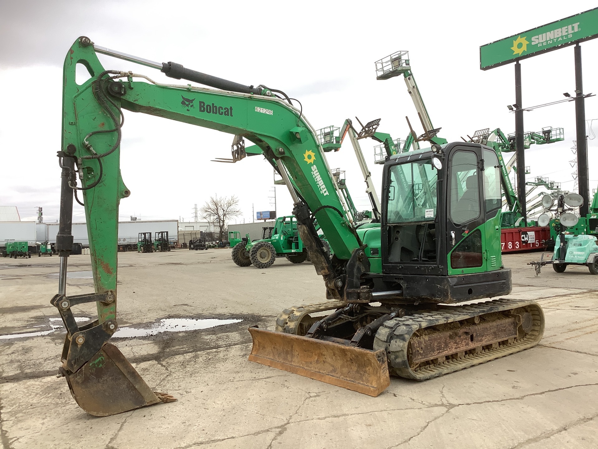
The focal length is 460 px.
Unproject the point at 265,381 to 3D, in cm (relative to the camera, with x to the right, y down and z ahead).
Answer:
(-37, 176, 518)

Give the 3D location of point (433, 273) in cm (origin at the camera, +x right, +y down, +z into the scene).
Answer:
(163, 60, 564)

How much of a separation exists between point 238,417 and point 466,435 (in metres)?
1.92

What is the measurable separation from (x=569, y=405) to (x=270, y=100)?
4.42 meters

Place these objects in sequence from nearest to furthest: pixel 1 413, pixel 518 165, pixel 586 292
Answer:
1. pixel 1 413
2. pixel 586 292
3. pixel 518 165

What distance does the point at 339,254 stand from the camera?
6.18 meters

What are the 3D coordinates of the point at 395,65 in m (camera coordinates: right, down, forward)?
(5.98, -9.84, 28.62)

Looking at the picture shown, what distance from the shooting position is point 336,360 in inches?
201

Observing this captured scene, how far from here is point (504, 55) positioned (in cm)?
3234

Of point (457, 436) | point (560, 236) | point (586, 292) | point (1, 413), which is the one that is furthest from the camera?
point (560, 236)

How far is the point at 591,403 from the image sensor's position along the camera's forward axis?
430cm

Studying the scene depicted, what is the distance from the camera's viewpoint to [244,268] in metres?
21.2

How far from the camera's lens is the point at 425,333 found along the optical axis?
5.35 m

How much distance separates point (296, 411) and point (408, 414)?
3.32 feet

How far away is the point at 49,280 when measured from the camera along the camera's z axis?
1769 cm

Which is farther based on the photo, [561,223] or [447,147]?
[561,223]

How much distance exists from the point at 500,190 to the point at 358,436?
411cm

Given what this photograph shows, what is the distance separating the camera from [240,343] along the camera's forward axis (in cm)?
710

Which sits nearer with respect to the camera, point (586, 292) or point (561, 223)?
point (586, 292)

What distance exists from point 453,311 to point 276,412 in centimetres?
282

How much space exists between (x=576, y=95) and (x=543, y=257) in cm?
1215

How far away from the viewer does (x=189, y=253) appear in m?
44.3

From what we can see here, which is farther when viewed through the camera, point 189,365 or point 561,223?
point 561,223
